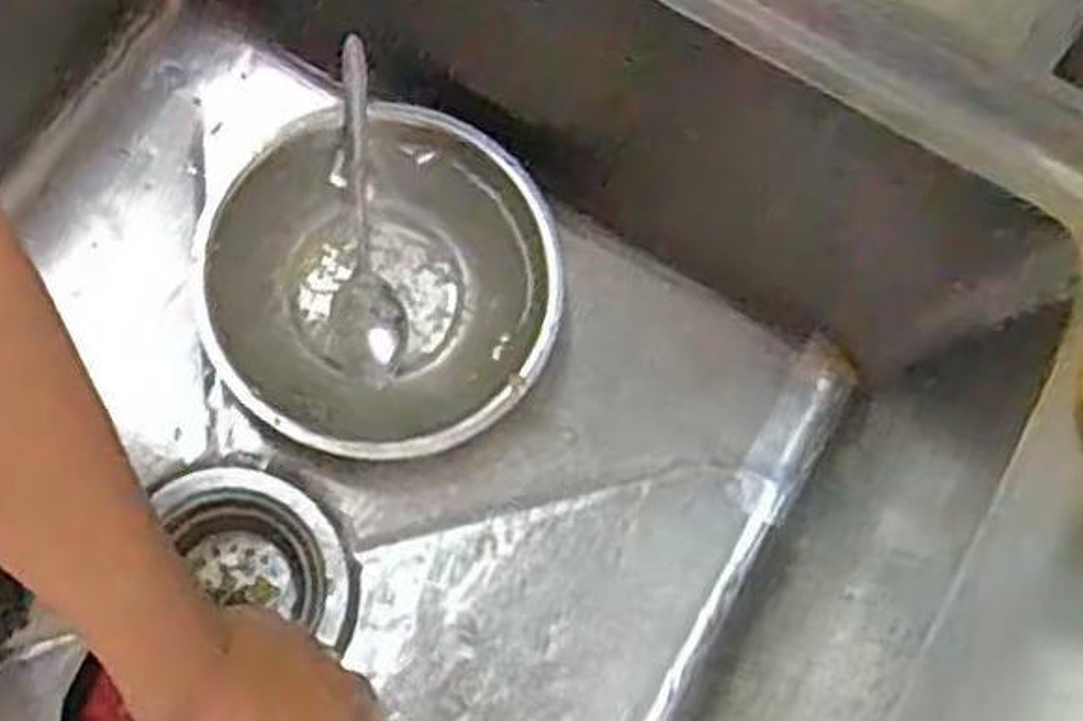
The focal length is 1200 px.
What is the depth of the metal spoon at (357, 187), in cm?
57.4
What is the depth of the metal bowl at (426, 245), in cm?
57.0
